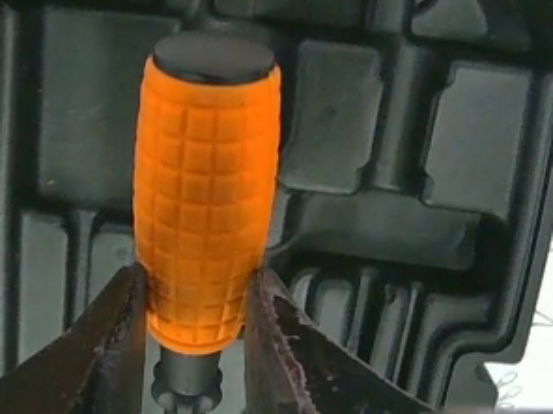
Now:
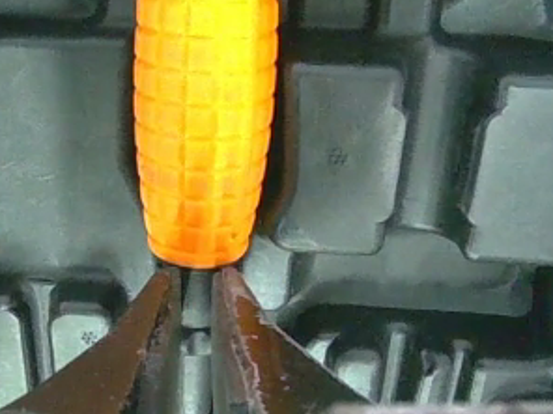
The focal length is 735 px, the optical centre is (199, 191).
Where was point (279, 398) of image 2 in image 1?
on the gripper
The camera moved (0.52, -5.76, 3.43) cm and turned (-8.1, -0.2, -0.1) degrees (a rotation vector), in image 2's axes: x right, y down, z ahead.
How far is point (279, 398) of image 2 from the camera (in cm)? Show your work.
Match in image 1: it moves with the camera, so can't triangulate
Depth by eye ≈ 8.0 cm
